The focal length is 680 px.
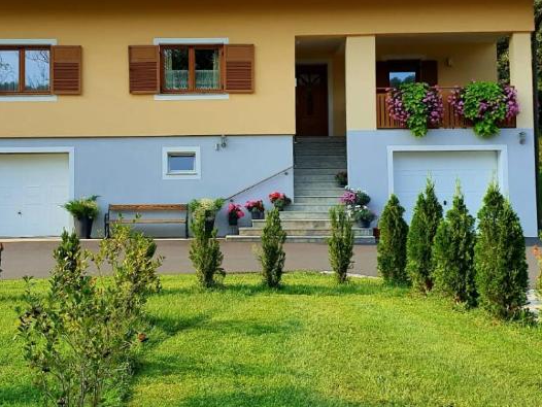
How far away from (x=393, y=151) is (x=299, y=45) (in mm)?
4129

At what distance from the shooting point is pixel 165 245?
14.0 metres

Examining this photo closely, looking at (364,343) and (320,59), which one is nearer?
(364,343)

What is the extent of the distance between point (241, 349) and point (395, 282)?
3.96 m

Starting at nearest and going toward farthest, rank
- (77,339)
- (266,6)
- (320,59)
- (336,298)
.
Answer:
(77,339), (336,298), (266,6), (320,59)

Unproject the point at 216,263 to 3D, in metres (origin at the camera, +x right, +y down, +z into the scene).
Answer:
(-0.71, 0.76, 8.88)

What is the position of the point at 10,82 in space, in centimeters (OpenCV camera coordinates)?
(-604, -278, 1512)

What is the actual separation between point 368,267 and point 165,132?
239 inches

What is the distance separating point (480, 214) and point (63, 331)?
491cm

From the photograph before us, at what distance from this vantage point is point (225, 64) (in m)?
15.3

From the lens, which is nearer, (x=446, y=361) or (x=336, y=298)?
(x=446, y=361)

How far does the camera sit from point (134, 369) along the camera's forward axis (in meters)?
5.46

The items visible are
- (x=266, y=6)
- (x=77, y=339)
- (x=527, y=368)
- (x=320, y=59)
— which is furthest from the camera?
(x=320, y=59)

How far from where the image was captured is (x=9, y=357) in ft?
18.6

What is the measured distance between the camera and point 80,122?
15.2m

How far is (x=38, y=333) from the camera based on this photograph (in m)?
4.37

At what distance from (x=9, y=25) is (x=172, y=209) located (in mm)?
5680

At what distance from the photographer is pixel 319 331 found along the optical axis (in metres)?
6.68

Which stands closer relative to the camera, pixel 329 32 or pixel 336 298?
pixel 336 298

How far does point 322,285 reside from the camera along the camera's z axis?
363 inches

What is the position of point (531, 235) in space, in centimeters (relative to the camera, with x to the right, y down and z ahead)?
(574, 66, 1582)

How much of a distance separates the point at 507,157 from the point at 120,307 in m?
12.8

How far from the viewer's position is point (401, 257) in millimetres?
9569
